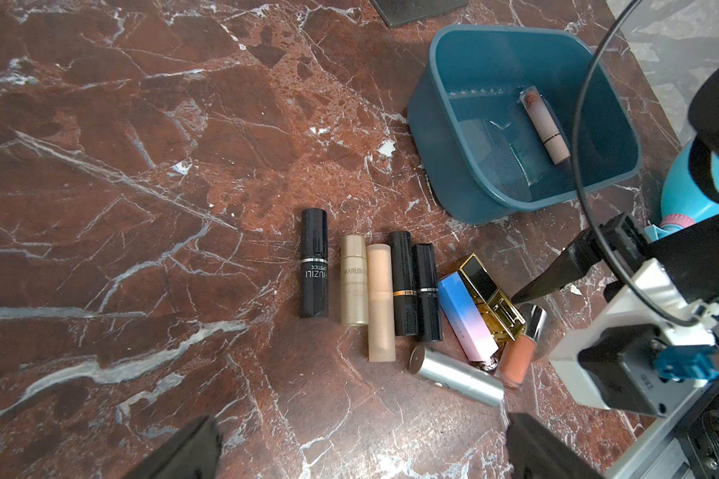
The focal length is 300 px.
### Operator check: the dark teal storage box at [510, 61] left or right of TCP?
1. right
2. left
1

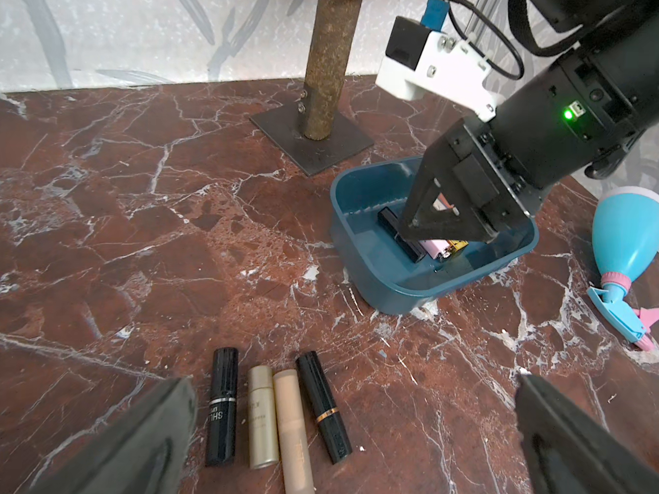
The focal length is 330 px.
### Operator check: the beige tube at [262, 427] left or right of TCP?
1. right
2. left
2

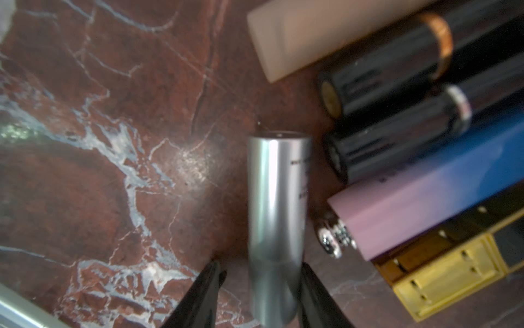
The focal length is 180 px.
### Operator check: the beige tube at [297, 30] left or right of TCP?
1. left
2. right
2

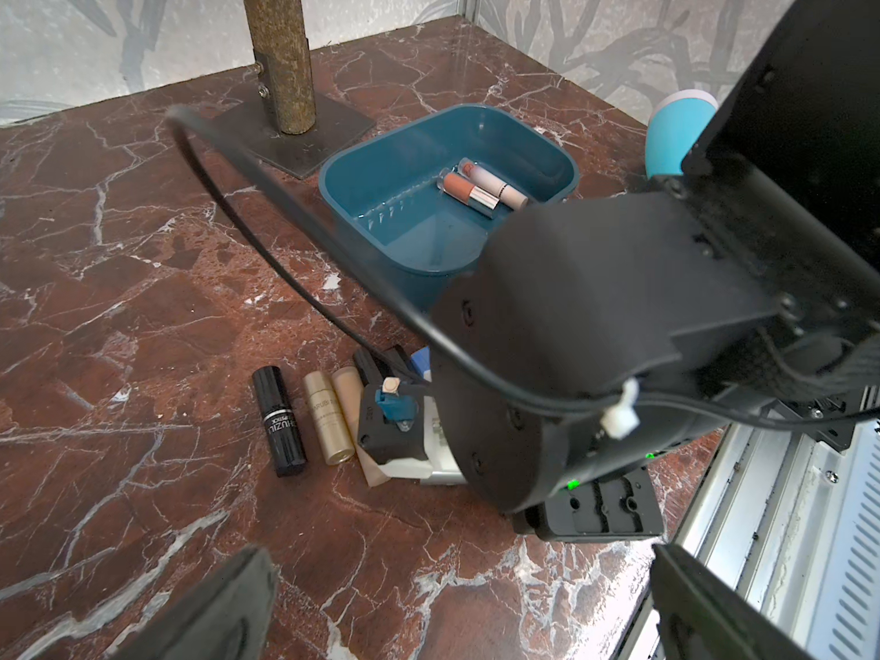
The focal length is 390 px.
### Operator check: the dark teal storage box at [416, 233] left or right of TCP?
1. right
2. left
2

